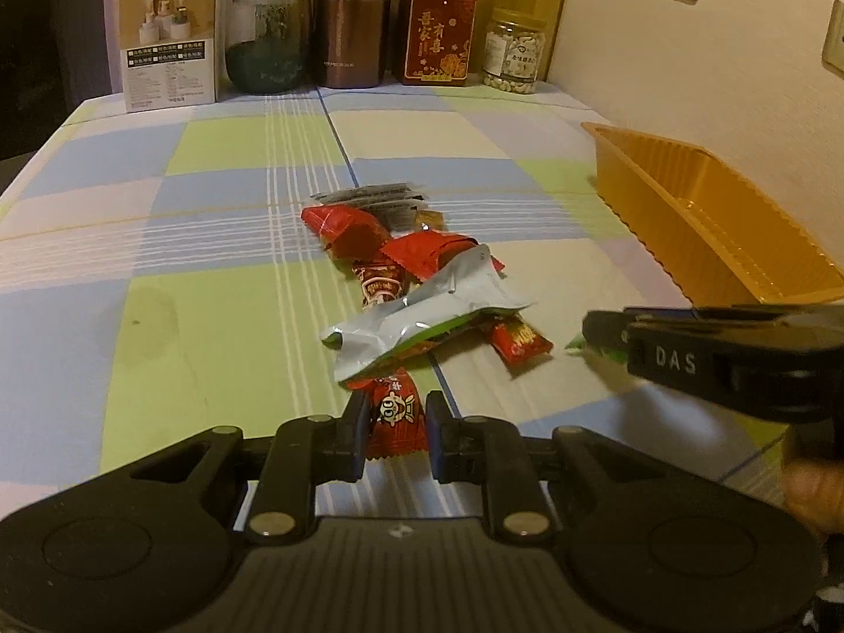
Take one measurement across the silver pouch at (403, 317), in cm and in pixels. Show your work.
Actual size: about 10.6 cm
Endpoints: (329, 348), (501, 277)
Size in the image = sqrt((501 - 329)^2 + (348 - 277)^2) = 186 px
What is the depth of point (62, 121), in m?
0.574
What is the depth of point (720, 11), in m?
0.360
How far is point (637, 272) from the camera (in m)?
0.310
